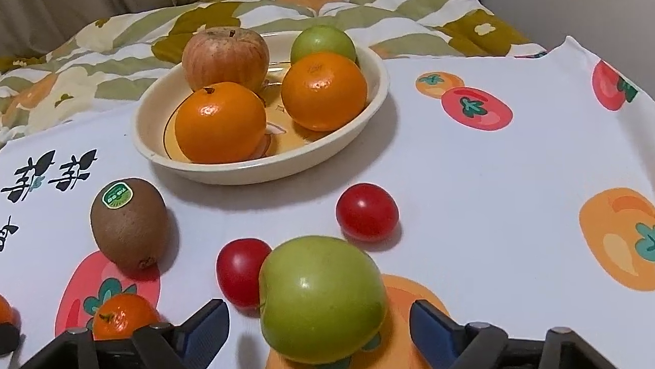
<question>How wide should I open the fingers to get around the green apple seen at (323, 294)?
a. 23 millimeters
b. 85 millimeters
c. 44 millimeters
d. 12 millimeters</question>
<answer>c</answer>
